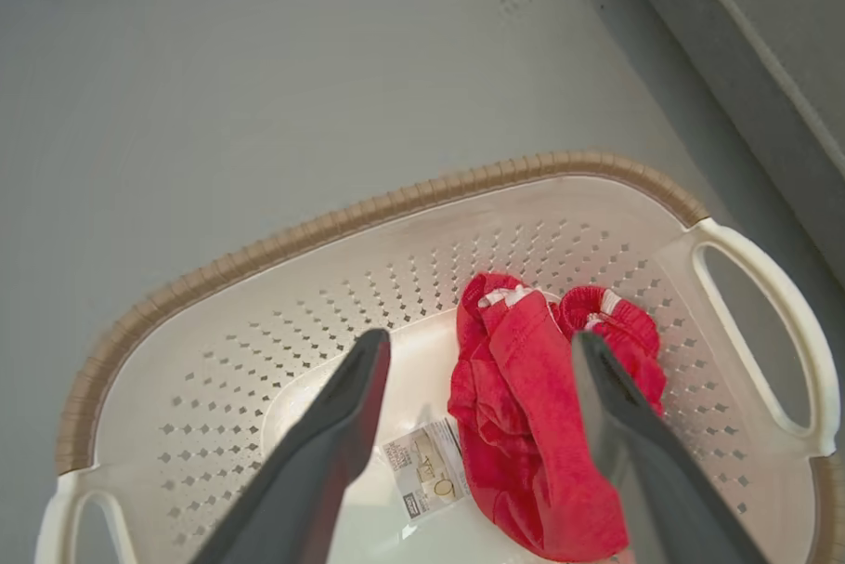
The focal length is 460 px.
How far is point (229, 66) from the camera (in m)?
0.386
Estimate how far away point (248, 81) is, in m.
0.384
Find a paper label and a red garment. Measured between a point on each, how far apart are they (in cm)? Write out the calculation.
Paper label: at (426, 474), depth ≈ 32.4 cm
Red garment: at (524, 418), depth ≈ 28.3 cm
Offset in the image plane ≈ 8.1 cm
Depth offset = 32.4 - 28.3 = 4.1 cm
Straight-line distance = √(offset in the image plane² + depth offset²) = √(8.1² + 4.1²) = 9.1 cm
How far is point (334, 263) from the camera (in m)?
0.215
